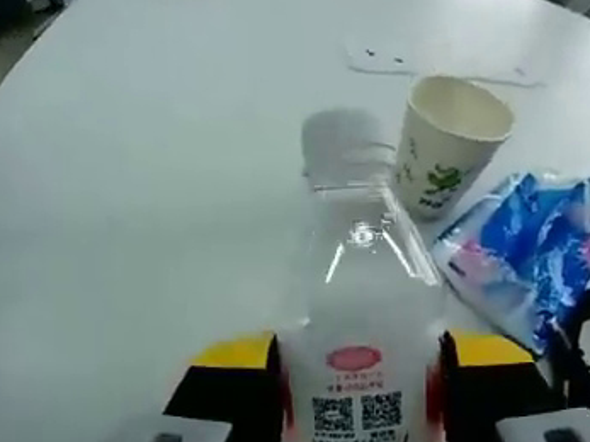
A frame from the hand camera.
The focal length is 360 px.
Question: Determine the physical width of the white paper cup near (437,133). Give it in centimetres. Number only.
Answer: 5.8

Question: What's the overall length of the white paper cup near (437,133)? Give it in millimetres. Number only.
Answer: 93

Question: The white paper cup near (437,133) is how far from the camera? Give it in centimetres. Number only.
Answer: 19.6

